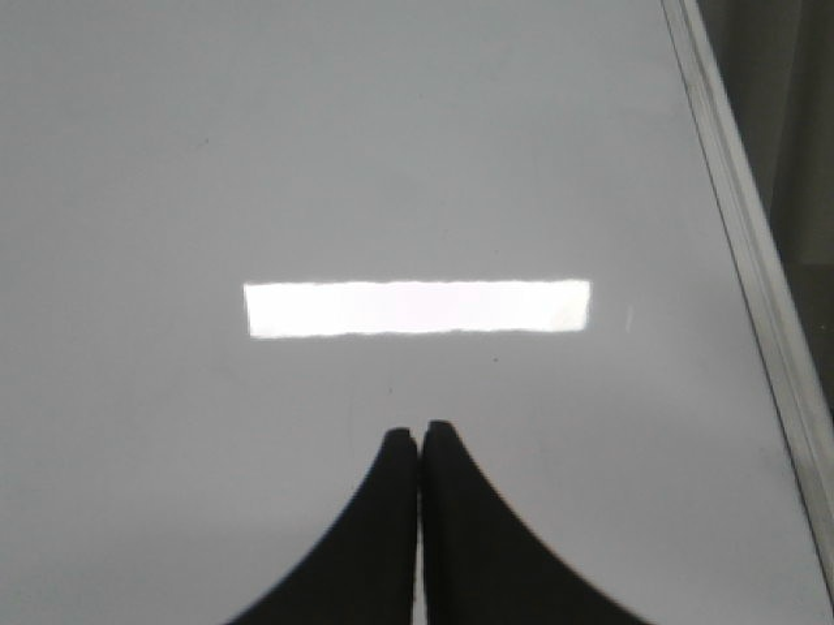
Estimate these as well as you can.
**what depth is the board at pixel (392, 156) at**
Approximately 31.5 cm.

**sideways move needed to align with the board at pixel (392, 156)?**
Left by 1.2 cm.

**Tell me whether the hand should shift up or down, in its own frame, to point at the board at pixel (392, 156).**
Up.

